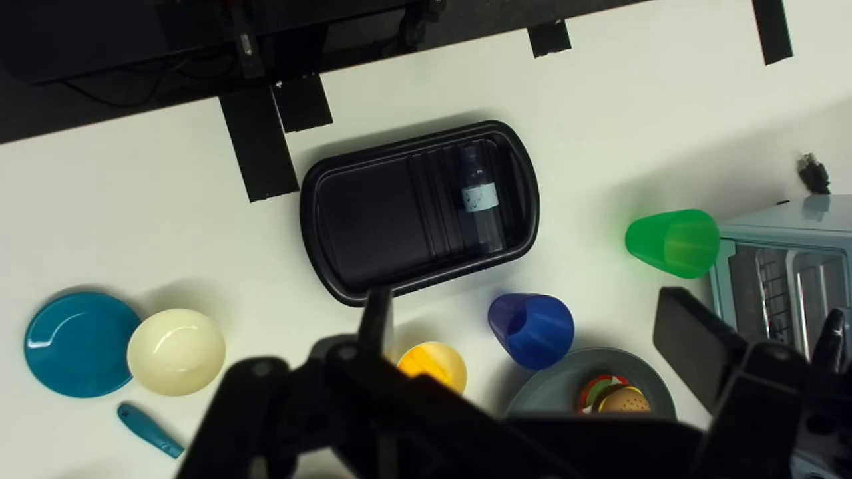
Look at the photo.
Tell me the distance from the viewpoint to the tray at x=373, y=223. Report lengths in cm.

About 51.9 cm

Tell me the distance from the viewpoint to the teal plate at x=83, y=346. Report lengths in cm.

About 45.4 cm

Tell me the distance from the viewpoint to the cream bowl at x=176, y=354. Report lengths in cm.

About 46.9 cm

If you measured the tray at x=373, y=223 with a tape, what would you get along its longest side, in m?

About 0.257 m

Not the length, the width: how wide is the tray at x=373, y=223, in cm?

About 15.4 cm

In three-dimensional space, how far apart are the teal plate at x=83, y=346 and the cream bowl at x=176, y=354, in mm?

About 81 mm

